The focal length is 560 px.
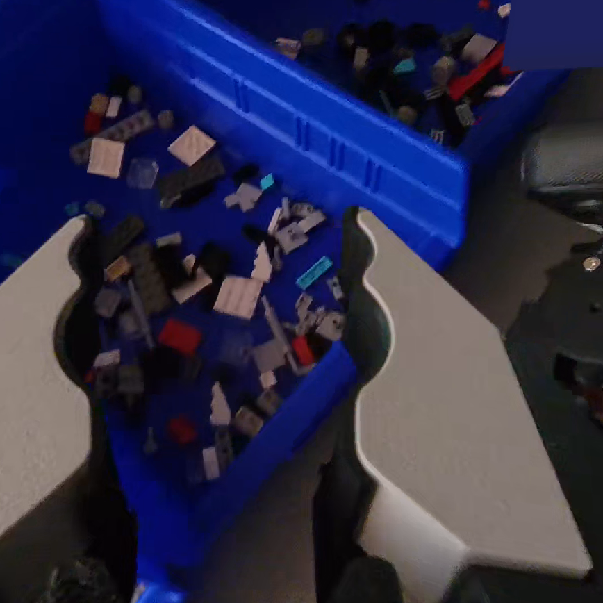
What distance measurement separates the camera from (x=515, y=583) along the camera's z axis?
65 millimetres

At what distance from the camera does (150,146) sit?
1.265 feet

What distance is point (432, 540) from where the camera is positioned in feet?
0.22

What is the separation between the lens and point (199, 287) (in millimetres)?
340

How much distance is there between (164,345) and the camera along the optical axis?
1.079 ft

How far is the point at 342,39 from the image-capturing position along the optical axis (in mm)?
401

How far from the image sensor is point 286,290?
0.34 m

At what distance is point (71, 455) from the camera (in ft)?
0.23
